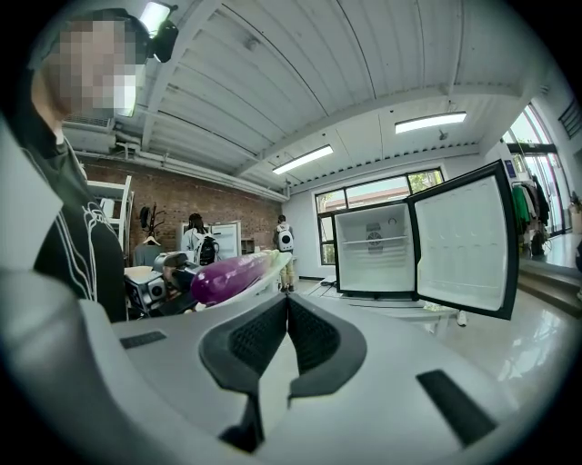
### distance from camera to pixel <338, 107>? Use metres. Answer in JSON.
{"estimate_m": 1.52}

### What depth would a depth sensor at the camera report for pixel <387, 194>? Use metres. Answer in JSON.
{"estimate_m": 3.16}

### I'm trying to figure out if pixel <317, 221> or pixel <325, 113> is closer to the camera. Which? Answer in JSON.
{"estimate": "pixel <325, 113>"}

